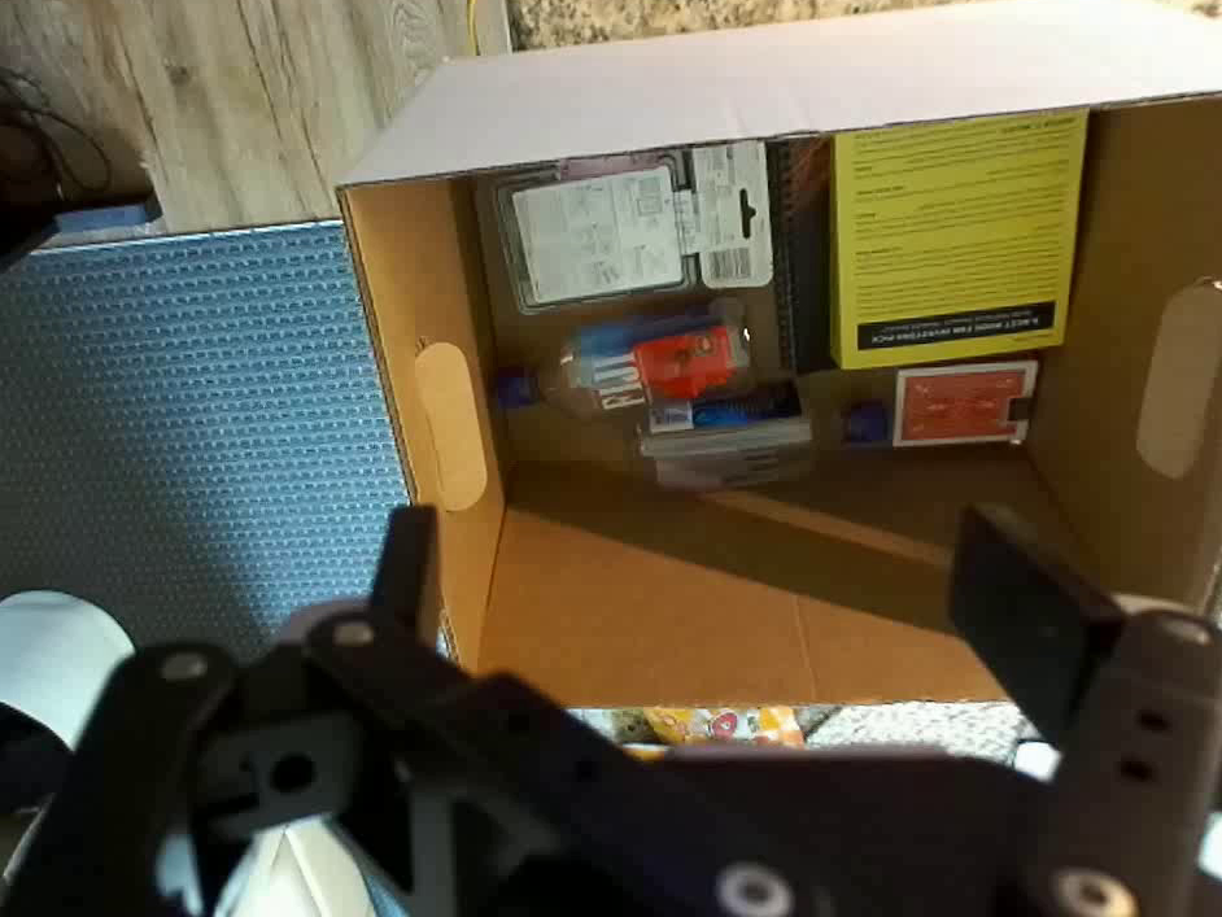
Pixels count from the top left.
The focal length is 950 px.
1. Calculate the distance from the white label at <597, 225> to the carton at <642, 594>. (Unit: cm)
about 22.9 cm
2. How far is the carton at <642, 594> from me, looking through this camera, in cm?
about 58.6 cm
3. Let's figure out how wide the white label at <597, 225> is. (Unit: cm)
about 9.6 cm
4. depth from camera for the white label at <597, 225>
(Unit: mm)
about 584 mm
